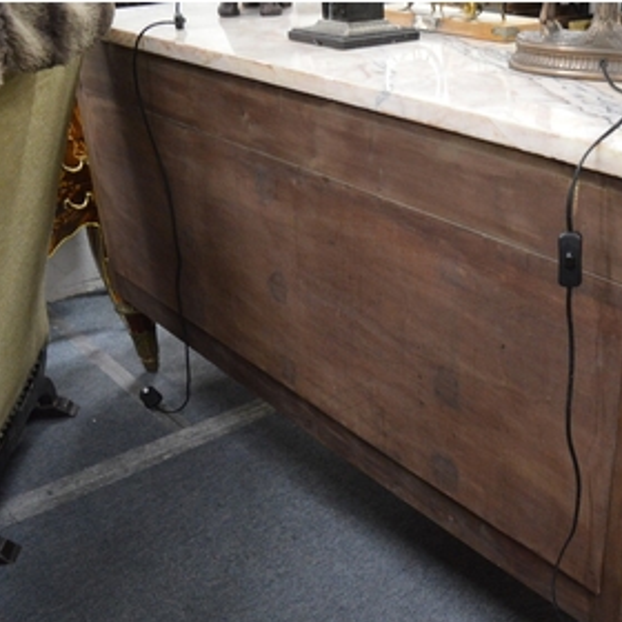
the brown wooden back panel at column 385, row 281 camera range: 2.24m
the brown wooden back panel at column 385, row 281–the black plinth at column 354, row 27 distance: 0.52m
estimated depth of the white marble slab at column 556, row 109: 1.95m
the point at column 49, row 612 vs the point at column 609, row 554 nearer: the point at column 609, row 554
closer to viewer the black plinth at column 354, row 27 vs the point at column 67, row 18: the point at column 67, row 18
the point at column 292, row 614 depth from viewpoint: 2.53m
